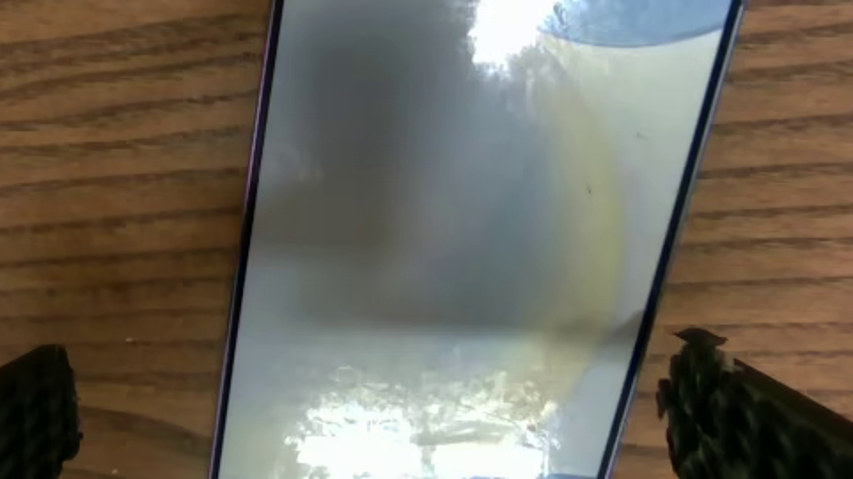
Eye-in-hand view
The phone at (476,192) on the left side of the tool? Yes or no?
No
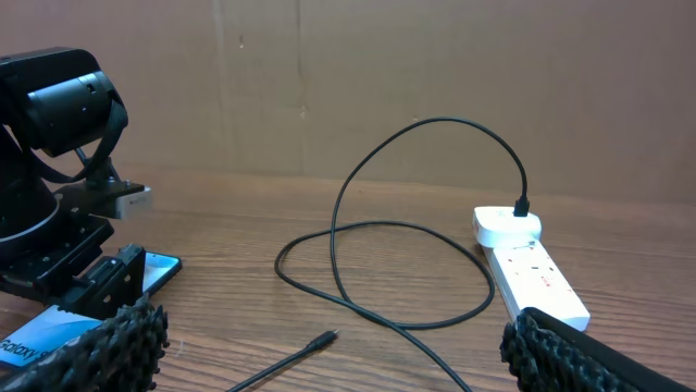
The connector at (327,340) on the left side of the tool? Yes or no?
Yes
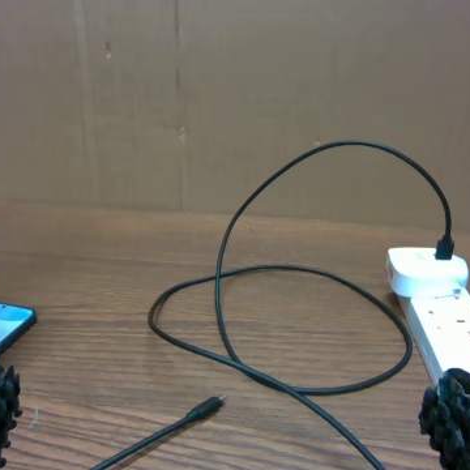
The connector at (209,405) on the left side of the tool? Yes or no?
Yes
